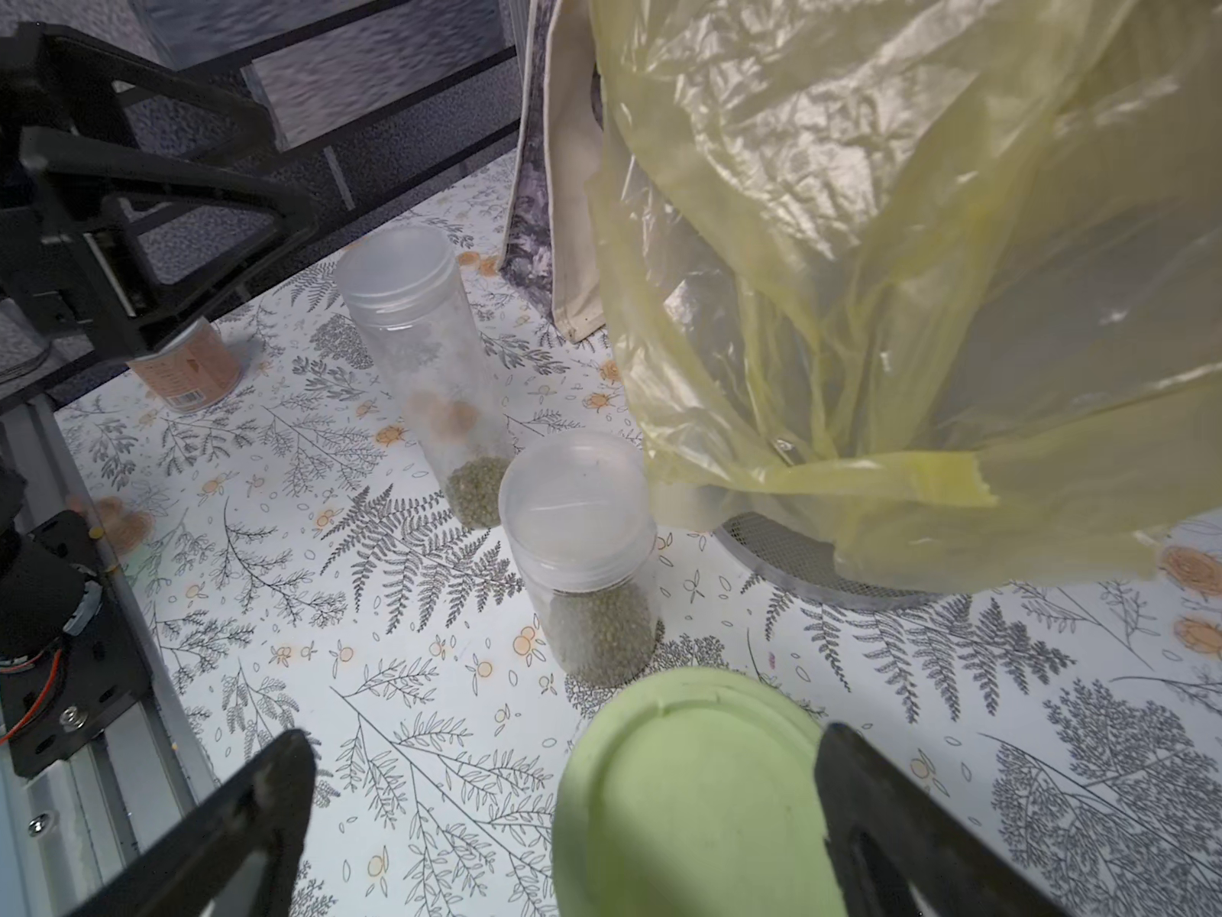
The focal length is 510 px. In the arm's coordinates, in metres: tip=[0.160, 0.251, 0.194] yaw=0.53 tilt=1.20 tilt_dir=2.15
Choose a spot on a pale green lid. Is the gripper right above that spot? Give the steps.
Pale green lid: pixel (690, 823)
Going straight down, the gripper lands at: (587, 813)
Gap right in the image ~ 0.027 m
Gap up in the image ~ -0.002 m
Image right, in the arm's axes = (cos(yaw), sin(yaw)) = (cos(0.53), sin(0.53)) = (0.863, 0.506)
Image up, in the arm's axes = (-sin(yaw), cos(yaw)) = (-0.506, 0.863)
Move = gap right * image right + gap up * image up = 0.027 * (0.863, 0.506) + (-0.002) * (-0.506, 0.863) = (0.024, 0.012) m
New position = tip + move = (0.160, 0.251) + (0.024, 0.012) = (0.184, 0.263) m
Length of the move = sqrt(0.024**2 + 0.012**2) = 0.027 m
Lined up (within 0.02 m)? 0.027 >= 0.02, so no
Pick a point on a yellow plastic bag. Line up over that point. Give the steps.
Yellow plastic bag: pixel (940, 218)
Going straight down, the gripper lands at: (587, 813)
Gap right in the image ~ 0.085 m
Gap up in the image ~ 0.079 m
Image right, in the arm's axes = (cos(yaw), sin(yaw)) = (cos(0.53), sin(0.53)) = (0.863, 0.506)
Image up, in the arm's axes = (-sin(yaw), cos(yaw)) = (-0.506, 0.863)
Move = gap right * image right + gap up * image up = 0.085 * (0.863, 0.506) + 0.079 * (-0.506, 0.863) = (0.033, 0.111) m
New position = tip + move = (0.160, 0.251) + (0.033, 0.111) = (0.193, 0.362) m
Length of the move = sqrt(0.033**2 + 0.111**2) = 0.116 m
Already lined up (within 0.02 m)? 0.116 >= 0.02, so no
